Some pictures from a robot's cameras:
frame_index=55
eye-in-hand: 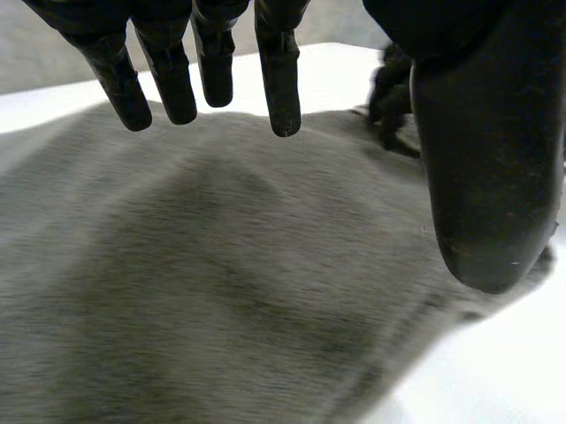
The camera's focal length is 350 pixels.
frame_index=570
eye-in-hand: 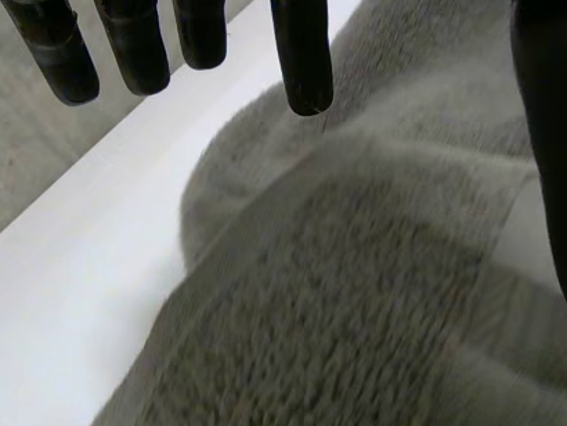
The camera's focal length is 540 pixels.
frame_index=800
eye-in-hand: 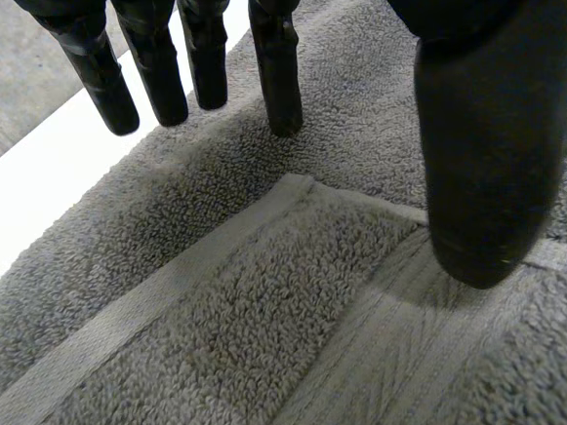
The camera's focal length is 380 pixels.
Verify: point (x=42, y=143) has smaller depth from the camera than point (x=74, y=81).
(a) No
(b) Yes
b
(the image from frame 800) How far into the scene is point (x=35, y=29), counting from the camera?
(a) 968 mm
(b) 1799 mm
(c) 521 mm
c
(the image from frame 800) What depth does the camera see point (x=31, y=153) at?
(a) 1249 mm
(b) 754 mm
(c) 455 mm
c
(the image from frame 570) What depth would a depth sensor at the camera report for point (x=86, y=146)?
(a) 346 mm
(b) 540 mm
b
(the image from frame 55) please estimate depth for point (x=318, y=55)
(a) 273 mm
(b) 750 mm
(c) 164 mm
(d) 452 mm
b
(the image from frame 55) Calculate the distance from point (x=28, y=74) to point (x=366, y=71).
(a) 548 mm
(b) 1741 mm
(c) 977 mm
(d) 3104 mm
a
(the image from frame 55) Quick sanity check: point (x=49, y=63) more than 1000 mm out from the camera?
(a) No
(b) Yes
a
